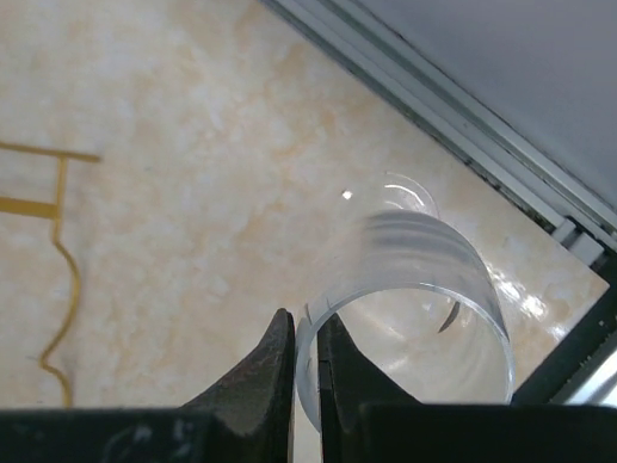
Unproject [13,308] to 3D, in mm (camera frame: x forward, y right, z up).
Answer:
(430, -269, -71)

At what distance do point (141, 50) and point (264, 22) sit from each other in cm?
11.1

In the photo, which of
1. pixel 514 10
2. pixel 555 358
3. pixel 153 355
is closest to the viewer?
pixel 514 10

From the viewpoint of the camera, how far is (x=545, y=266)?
1.200 ft

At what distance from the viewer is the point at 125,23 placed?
1.376 ft

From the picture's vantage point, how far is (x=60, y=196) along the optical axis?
380 millimetres

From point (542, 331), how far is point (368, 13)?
0.30 metres

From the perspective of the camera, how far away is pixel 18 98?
43.3 cm

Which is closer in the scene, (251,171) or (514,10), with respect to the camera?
(514,10)

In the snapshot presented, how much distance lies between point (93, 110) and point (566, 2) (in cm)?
37.0

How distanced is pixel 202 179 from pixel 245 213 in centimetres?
4.8

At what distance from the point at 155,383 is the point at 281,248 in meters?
0.16

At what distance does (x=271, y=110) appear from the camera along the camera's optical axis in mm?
400

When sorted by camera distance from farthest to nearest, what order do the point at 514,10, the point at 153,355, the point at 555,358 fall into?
the point at 153,355 → the point at 555,358 → the point at 514,10

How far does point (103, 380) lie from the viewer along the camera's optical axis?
41.7 cm

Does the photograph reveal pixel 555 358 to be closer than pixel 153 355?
Yes

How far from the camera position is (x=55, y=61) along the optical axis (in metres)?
0.43

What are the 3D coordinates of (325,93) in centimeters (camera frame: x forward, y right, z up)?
(39.4, 1.4, 11.4)

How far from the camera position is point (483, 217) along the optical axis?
374 millimetres

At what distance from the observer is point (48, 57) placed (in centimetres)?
42.9

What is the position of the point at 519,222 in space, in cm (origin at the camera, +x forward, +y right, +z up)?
(36.9, 17.0, 0.7)

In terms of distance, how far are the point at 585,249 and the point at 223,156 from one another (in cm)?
31.2
